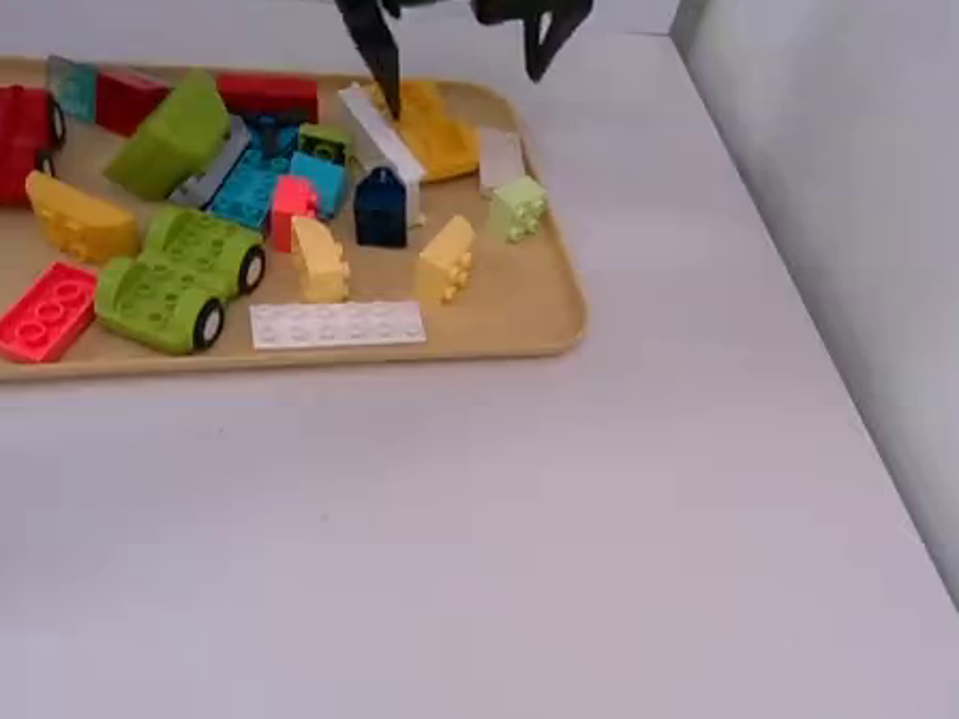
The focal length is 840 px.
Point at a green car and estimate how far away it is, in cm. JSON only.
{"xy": [161, 298], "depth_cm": 44.2}
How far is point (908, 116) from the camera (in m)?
0.533
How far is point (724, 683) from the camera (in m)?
0.424
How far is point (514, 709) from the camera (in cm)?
39.2
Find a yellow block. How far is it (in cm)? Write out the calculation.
Pixel: (95, 230)
Edges: (66, 250), (91, 196)
Size in the image = √((91 − 66)² + (250 − 196)²) = 60 px
True size ≈ 3.4 cm
Distance from the camera = focal length × true size ÷ size in the image = 840 × 3.4 ÷ 60 = 47.6 cm
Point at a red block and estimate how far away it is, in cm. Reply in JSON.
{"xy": [52, 315], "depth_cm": 43.4}
